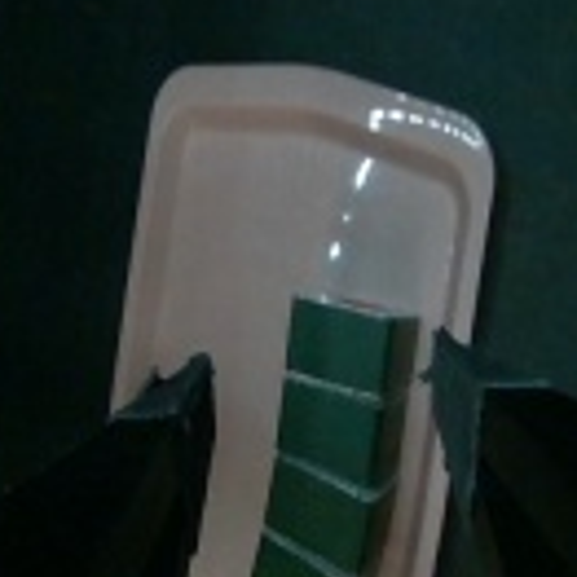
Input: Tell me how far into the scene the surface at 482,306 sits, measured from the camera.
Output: 264 mm
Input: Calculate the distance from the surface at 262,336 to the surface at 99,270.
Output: 99 mm
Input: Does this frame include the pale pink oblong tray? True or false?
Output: True
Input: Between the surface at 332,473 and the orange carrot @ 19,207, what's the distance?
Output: Orange carrot not visible
